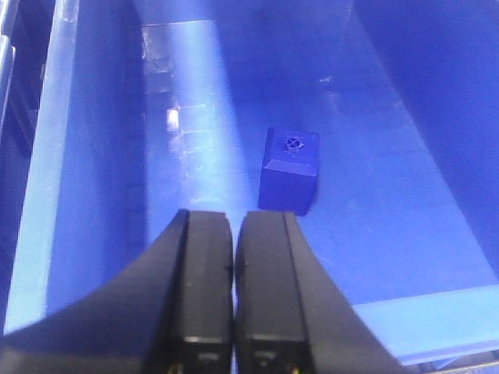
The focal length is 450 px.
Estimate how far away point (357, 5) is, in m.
0.58
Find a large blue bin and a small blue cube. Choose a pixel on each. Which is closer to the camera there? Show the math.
Large blue bin: at (87, 121), depth ≈ 31.8 cm
Small blue cube: at (289, 171), depth ≈ 35.6 cm
Depths: 31.8 < 35.6
Closer: large blue bin
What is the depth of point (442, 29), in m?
0.41
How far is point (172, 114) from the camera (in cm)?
49.2
